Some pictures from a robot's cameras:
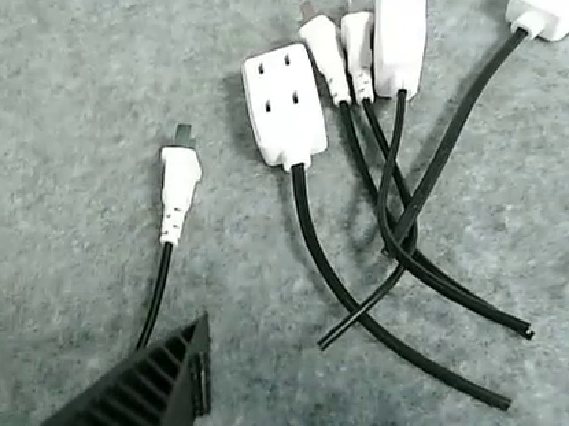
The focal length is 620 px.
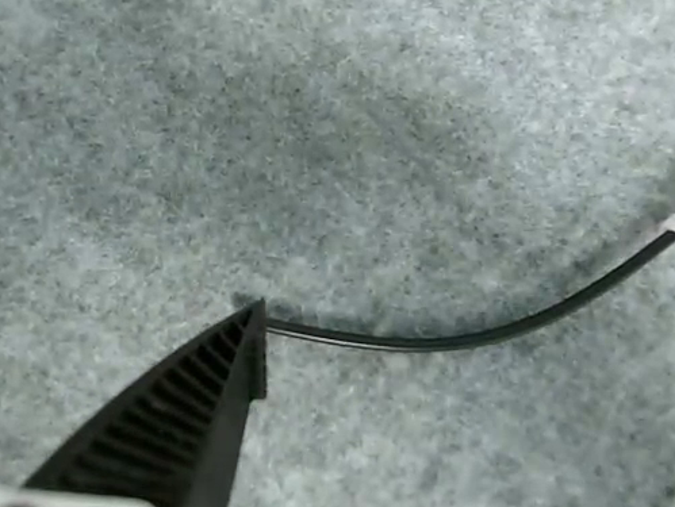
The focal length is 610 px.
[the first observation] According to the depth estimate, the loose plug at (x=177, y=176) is 24.9 centimetres from the camera.
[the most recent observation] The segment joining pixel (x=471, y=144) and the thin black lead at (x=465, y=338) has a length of 5.4 centimetres.
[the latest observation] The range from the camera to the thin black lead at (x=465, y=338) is 16.6 centimetres.
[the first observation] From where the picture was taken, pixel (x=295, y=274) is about 24.2 centimetres away.
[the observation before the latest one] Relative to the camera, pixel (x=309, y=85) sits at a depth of 26.0 centimetres.
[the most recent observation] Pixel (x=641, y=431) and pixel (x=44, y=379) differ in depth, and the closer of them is pixel (x=44, y=379).
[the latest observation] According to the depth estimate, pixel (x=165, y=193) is 16.0 centimetres from the camera.
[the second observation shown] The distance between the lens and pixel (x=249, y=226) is 16.3 centimetres.
